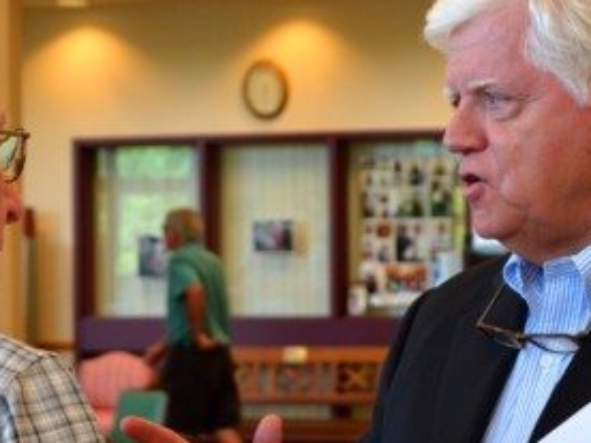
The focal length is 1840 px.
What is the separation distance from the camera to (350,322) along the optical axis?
13.0 meters

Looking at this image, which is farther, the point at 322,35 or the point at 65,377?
the point at 322,35

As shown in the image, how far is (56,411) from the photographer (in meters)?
1.64

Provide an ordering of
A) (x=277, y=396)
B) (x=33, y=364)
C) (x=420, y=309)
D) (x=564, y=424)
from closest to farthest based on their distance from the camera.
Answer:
1. (x=33, y=364)
2. (x=564, y=424)
3. (x=420, y=309)
4. (x=277, y=396)

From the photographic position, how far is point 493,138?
7.53 feet

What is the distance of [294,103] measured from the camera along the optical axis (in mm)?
13150

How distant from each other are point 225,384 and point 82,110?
336cm

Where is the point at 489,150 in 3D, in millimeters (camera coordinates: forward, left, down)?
(2303, -243, -88)

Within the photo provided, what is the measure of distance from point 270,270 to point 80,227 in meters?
1.50

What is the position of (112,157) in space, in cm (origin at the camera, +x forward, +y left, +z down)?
(1391, 139, -49)

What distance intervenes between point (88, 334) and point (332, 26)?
292 centimetres

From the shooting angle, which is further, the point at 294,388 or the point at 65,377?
the point at 294,388

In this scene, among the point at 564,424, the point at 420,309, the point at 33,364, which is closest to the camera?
the point at 33,364

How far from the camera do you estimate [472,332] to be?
2456 mm

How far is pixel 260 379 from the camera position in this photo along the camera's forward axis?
12.9 metres

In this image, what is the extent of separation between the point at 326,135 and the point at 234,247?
1165mm

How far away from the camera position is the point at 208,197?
13510 mm

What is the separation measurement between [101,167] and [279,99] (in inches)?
65.4

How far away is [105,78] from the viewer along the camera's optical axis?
1362 cm

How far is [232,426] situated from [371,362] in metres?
1.88

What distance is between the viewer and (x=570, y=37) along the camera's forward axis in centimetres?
225

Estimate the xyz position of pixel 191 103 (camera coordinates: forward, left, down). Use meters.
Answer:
(13.40, 0.76, -0.86)

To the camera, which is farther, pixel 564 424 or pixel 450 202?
pixel 450 202
